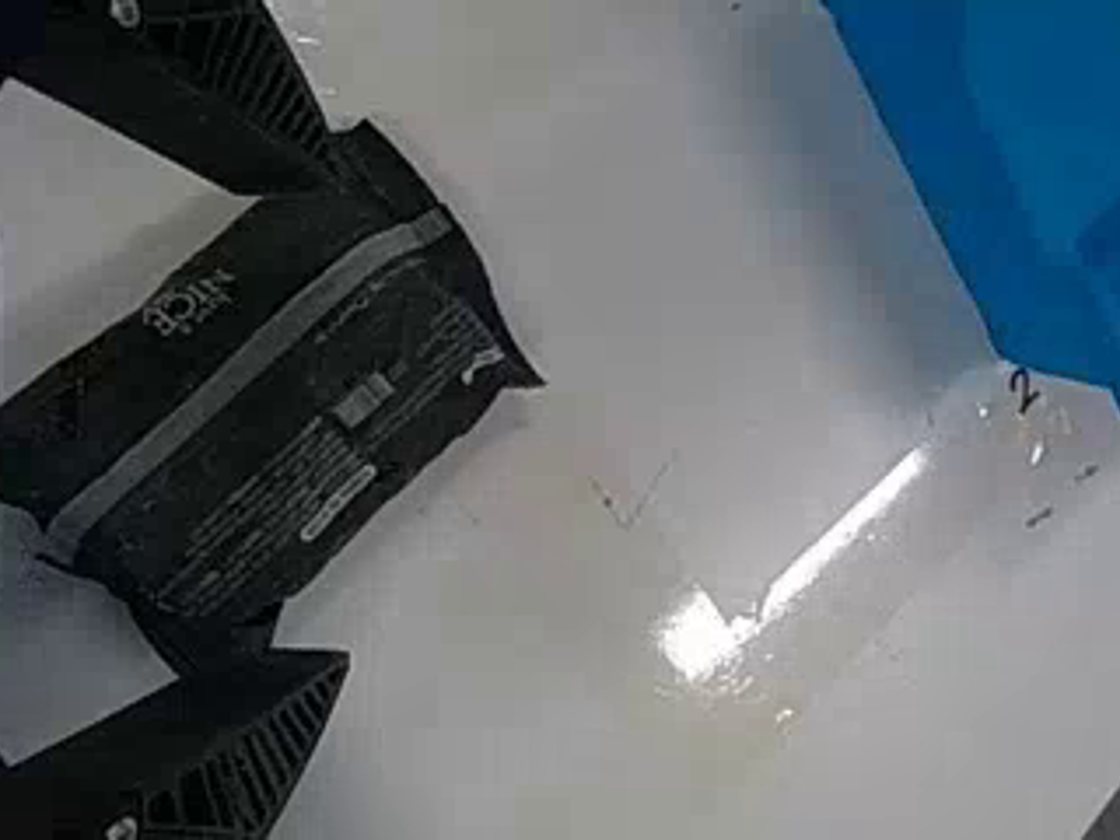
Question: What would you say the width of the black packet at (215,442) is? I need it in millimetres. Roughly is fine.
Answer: about 78 mm

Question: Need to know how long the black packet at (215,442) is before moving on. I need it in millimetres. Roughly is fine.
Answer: about 130 mm

